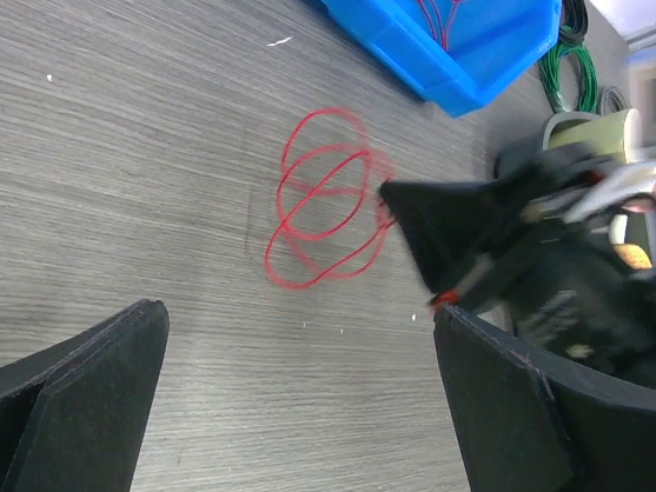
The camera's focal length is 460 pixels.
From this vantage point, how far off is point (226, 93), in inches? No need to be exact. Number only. 12
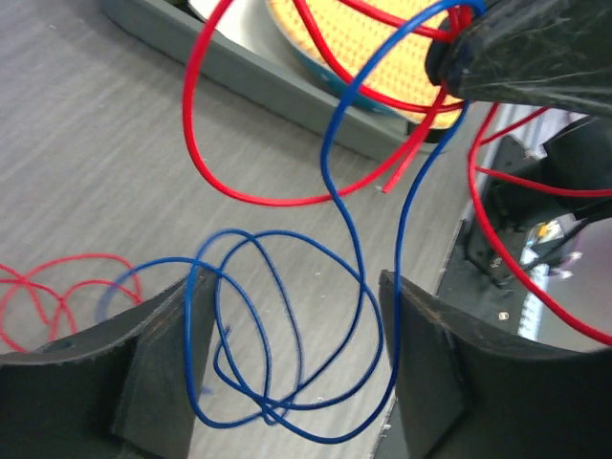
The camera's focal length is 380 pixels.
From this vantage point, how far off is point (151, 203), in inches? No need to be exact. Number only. 10
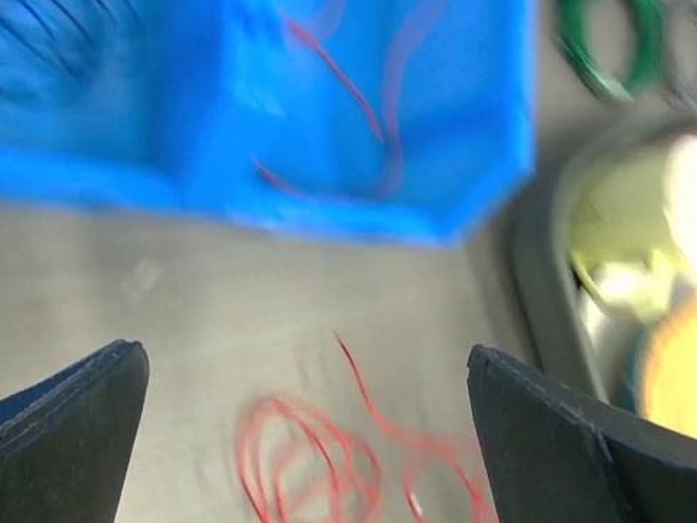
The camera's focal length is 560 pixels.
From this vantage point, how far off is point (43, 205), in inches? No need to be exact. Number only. 10
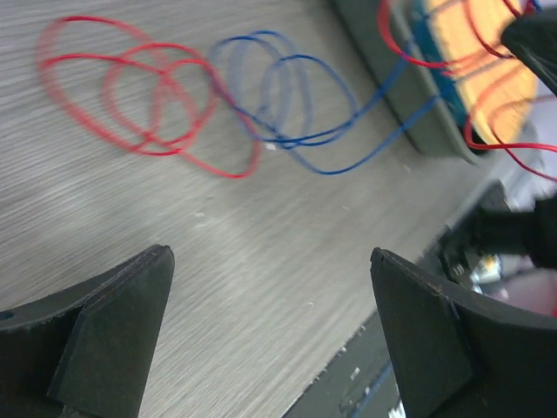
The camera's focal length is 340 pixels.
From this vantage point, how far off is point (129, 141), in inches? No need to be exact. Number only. 8
